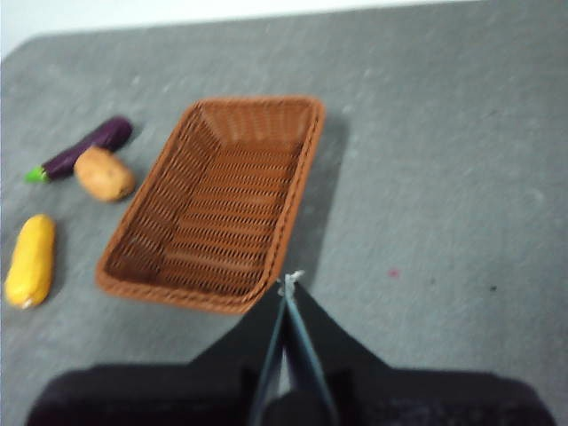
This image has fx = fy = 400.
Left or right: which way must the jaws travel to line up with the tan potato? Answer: Left
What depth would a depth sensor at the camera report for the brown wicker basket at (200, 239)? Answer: 0.465 meters
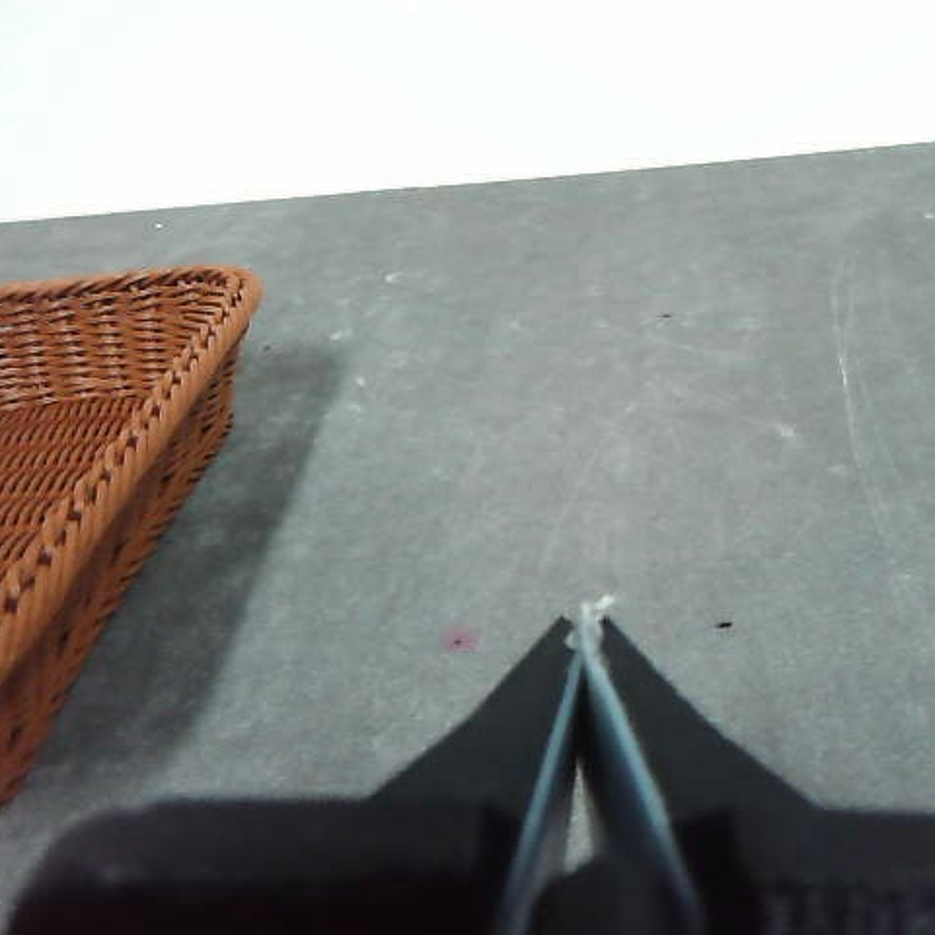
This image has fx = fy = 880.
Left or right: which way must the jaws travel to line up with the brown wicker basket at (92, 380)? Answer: Left
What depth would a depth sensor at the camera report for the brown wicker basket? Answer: 0.419 meters
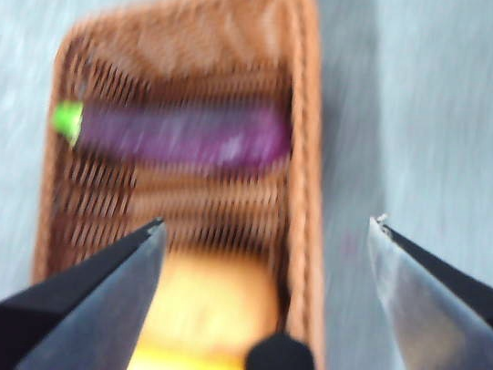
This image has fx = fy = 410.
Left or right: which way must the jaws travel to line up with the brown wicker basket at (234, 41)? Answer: Left
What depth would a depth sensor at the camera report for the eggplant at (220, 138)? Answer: 0.217 meters
